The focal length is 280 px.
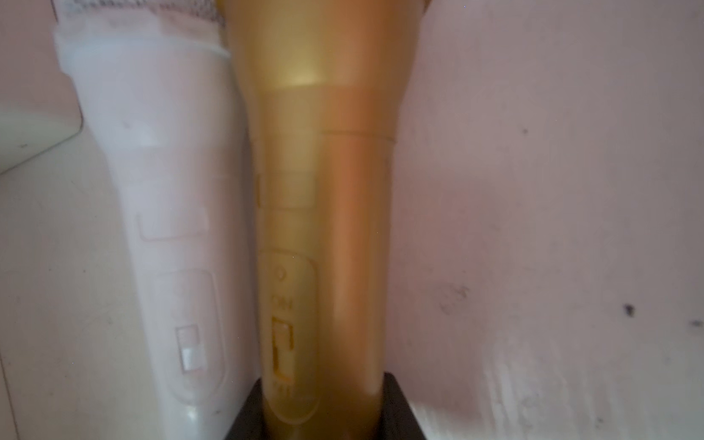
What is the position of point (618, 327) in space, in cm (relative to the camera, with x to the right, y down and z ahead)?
(7.1, 2.7, 8.5)

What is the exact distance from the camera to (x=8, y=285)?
0.440 ft

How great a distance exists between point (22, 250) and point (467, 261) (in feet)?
0.692

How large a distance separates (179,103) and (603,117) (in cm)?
11.0

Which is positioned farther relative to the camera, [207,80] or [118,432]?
[118,432]

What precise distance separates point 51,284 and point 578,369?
22.1 centimetres

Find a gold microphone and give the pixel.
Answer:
(321,175)

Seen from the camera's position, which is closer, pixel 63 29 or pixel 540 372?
pixel 63 29

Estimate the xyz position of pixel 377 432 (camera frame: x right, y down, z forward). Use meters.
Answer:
(0.006, 0.047, 0.066)

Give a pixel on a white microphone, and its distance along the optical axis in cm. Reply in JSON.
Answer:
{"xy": [164, 175], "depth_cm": 7.2}

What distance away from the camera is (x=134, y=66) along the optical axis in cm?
6.7

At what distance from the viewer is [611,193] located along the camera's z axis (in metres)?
0.083

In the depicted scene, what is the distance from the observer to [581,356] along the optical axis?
0.287 ft

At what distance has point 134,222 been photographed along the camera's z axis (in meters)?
0.073

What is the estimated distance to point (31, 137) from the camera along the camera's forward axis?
0.112 meters

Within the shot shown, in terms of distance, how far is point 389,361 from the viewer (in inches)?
3.89

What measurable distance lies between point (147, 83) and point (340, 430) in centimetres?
9.0

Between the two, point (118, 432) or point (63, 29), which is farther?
point (118, 432)

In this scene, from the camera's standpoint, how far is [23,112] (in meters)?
0.100
